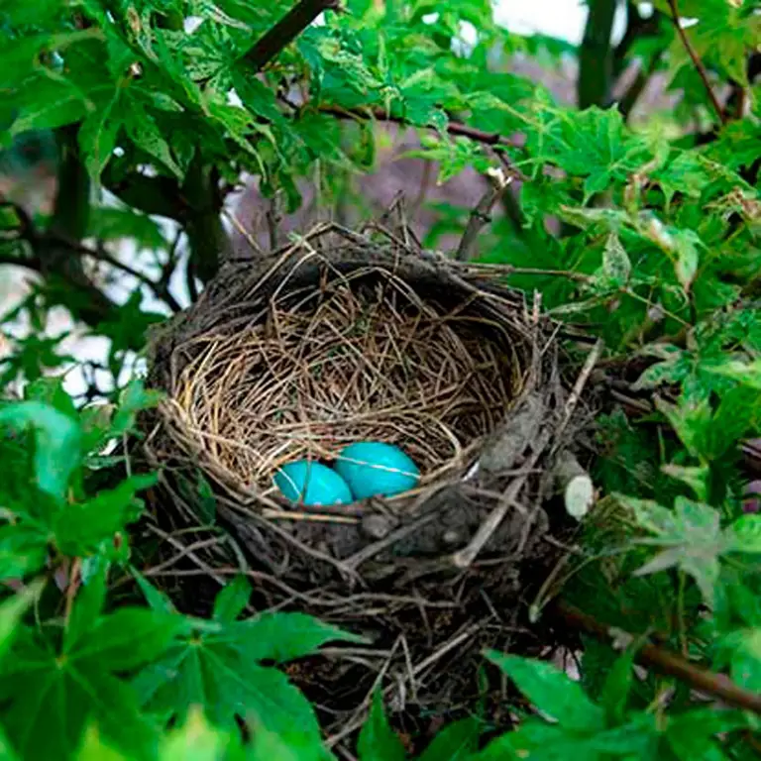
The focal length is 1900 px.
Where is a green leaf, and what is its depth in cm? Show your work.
Location: (237, 672)
Opposite edges: (136, 686), (352, 638)
Apparent size = √((352 − 136)² + (686 − 638)²) = 221 px
Physical size ≈ 5.7 cm
Distance from the camera = focal length × physical size ÷ apparent size = 1900 × 5.7 ÷ 221 = 49.0 cm
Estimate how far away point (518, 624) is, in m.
0.550
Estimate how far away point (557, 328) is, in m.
0.597
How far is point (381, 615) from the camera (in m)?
0.531
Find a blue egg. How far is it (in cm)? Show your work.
Location: (377, 470)
Opposite edges: (335, 463), (419, 477)
Apparent size = √((419 − 335)² + (477 − 463)²) = 85 px
Physical size ≈ 2.9 cm
Distance from the camera = focal length × physical size ÷ apparent size = 1900 × 2.9 ÷ 85 = 64.8 cm
